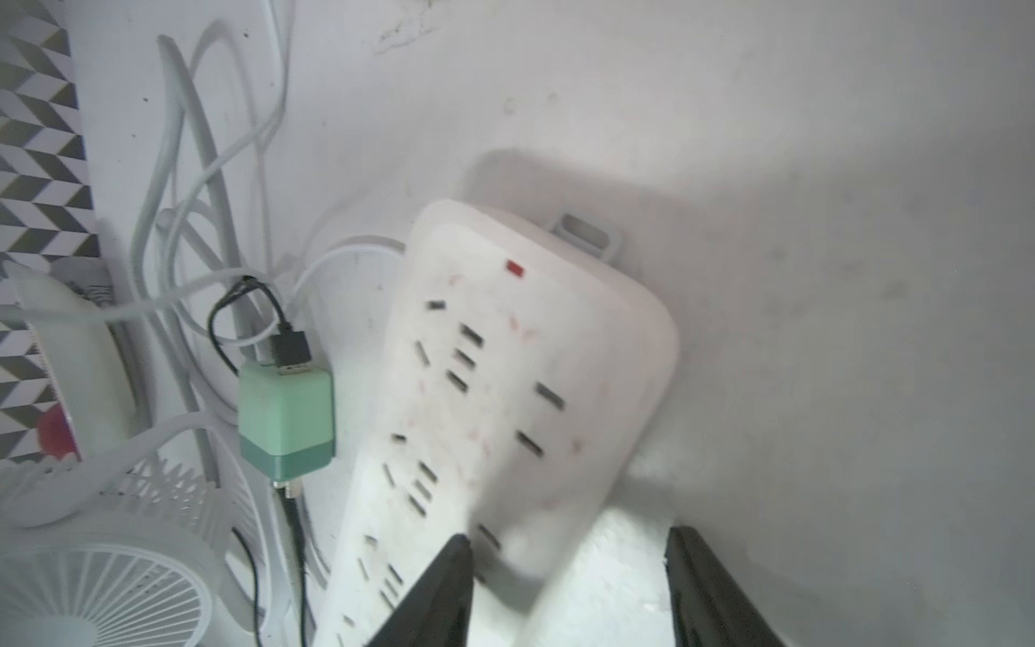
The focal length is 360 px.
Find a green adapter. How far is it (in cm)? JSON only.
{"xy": [285, 398], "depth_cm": 15.4}
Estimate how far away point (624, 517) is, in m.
0.102
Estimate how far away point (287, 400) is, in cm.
15.4
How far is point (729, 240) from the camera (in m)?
0.082
